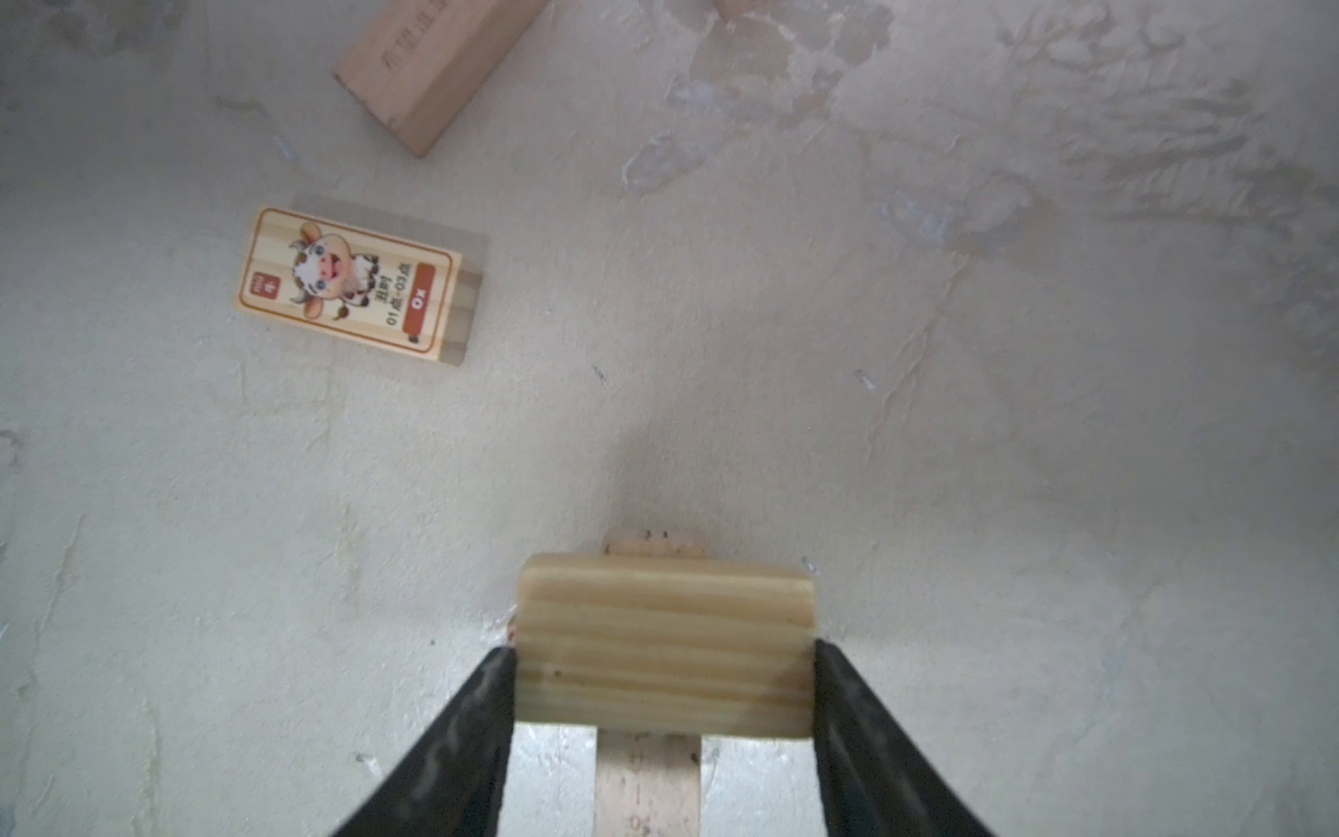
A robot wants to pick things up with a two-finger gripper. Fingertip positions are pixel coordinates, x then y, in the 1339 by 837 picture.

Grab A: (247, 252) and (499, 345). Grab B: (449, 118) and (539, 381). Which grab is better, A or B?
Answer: A

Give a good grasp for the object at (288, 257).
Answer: [[351, 382], [395, 204]]

